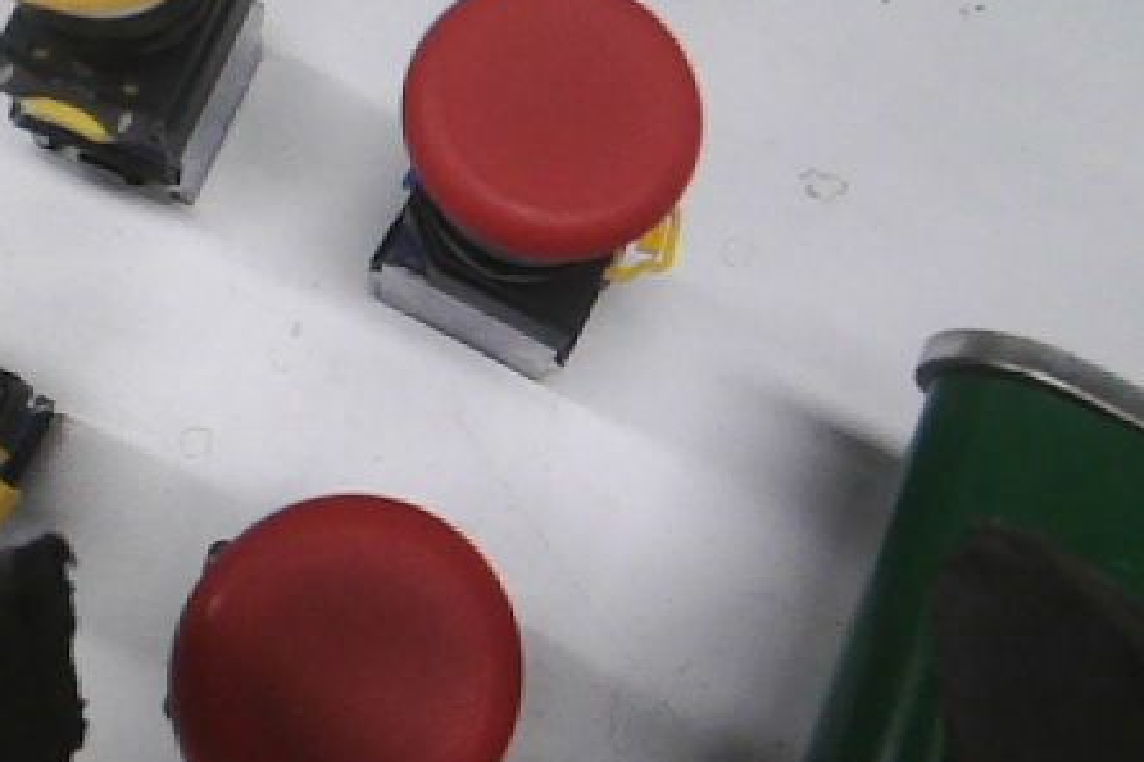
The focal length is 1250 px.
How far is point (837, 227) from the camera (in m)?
0.243
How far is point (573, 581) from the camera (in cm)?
21.8
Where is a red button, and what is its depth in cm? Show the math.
Position in the image: (550, 93)
Edge pixels: (446, 12), (657, 222)
Size in the image = sqrt((657 - 446)**2 + (222 - 12)**2) = 298 px
True size ~ 3.8 cm
Depth = focal length * true size / size in the image = 1250 * 3.8 / 298 = 15.9 cm
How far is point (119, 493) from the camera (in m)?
0.209
